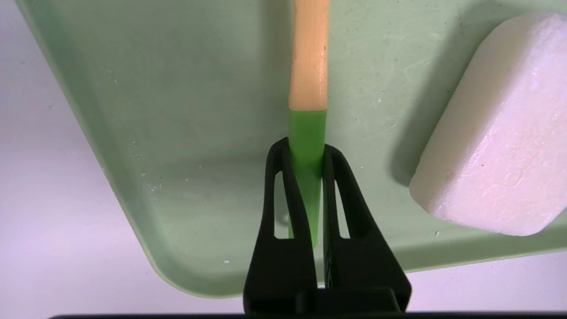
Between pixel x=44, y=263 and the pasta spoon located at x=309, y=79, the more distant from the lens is pixel x=44, y=263.
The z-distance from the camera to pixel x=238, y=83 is 4.7 inches.
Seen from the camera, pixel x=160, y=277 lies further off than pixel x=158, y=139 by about 1.6 inches.
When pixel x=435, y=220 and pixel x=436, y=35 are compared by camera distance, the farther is pixel x=435, y=220.
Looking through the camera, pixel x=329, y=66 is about 4.7 inches away.
